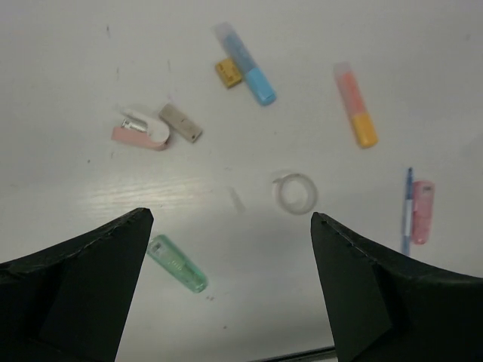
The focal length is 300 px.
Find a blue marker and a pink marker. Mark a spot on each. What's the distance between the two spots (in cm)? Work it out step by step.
Blue marker: at (225, 33), depth: about 38.2 cm
Pink marker: at (423, 188), depth: about 39.3 cm
Gap across the image: about 33.3 cm
Depth gap = 39.3 - 38.2 = 1.1 cm
Straight-line distance = sqrt(gap across the image^2 + depth gap^2) = sqrt(33.3^2 + 1.1^2) = 33.3 cm
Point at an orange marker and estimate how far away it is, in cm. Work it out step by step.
Position in the image: (358, 113)
Edge pixels: (339, 63), (370, 145)
Size in the image = sqrt((370 - 339)^2 + (145 - 63)^2) = 88 px
True size: about 12.1 cm
Distance from the camera = focal length * true size / size in the image = 300 * 12.1 / 88 = 41.2 cm
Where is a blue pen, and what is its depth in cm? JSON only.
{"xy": [408, 205], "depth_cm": 39.7}
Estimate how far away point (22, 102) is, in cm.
35.1
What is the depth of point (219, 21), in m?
0.39
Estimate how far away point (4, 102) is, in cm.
34.9
